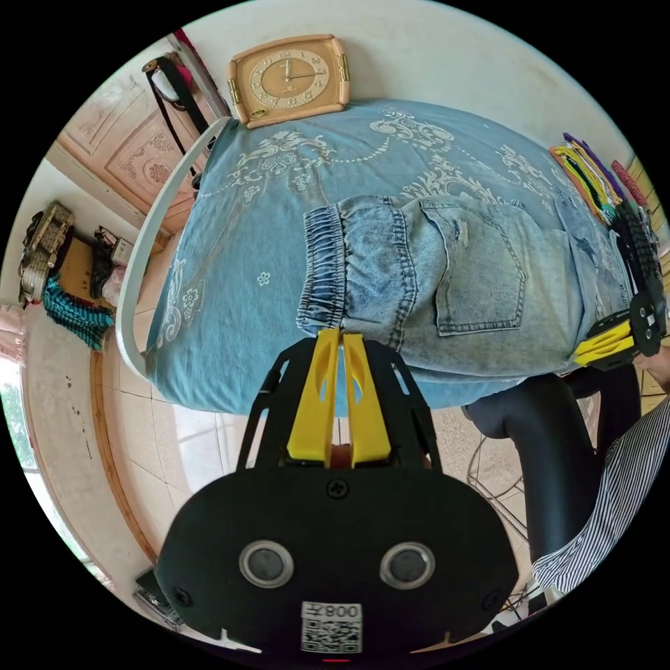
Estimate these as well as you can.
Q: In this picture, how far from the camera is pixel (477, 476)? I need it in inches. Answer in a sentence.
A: Relative to the camera, pixel (477, 476) sits at a depth of 26.4in.
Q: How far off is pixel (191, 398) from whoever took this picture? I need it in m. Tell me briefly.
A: The camera sees pixel (191, 398) at a depth of 0.274m.
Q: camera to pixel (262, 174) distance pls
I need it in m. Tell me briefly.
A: From the viewpoint of this photo, pixel (262, 174) is 0.339m away.
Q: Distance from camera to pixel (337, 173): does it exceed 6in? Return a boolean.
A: True
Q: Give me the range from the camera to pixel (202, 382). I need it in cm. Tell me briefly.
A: In camera coordinates, pixel (202, 382) has a depth of 27.0cm.
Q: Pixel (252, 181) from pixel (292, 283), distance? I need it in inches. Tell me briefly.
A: Pixel (252, 181) and pixel (292, 283) sit about 12.3in from each other.
